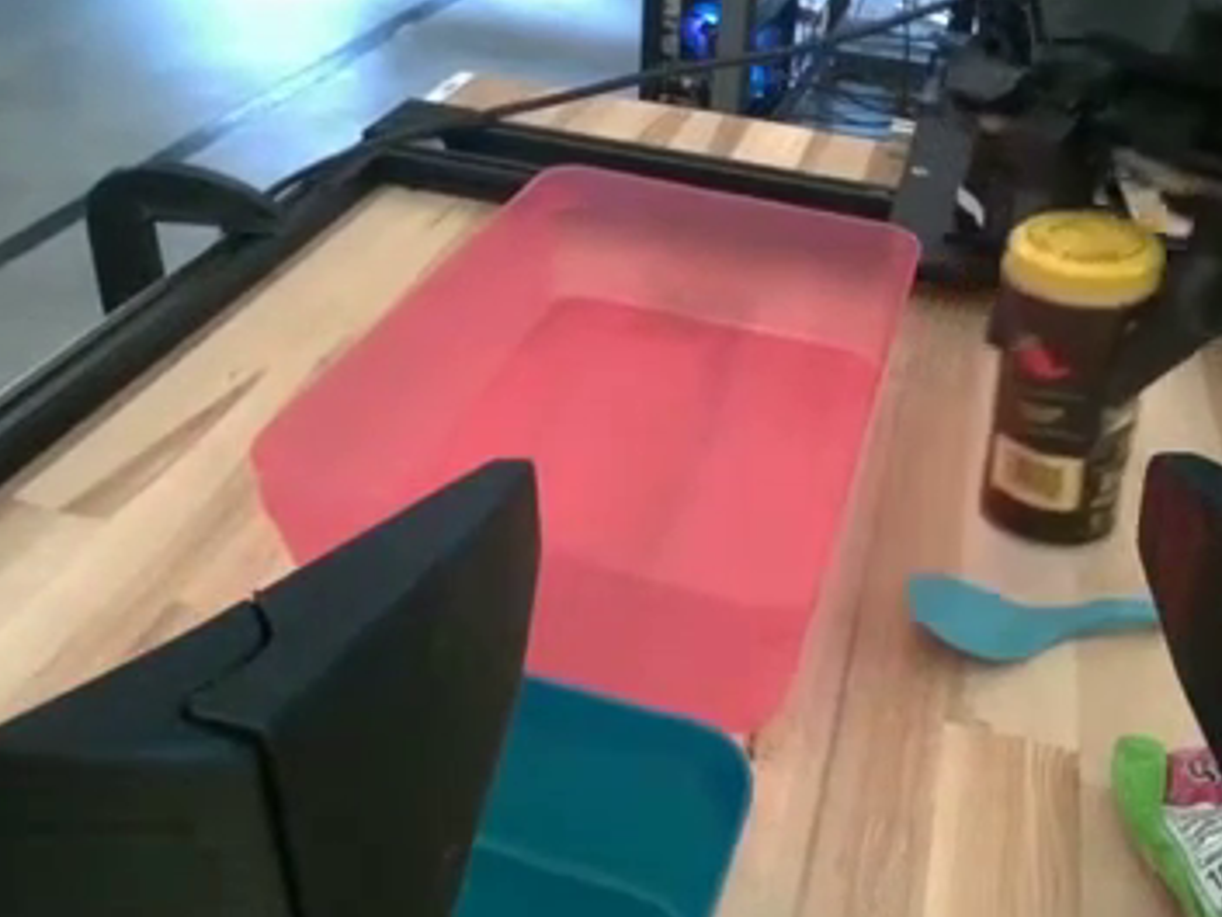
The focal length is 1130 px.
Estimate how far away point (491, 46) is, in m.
3.176
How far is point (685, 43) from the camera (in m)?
2.464
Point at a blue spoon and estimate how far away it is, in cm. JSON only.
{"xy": [1018, 613], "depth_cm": 40.7}
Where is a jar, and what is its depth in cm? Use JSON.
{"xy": [1064, 376], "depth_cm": 37.1}
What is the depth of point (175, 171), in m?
0.553
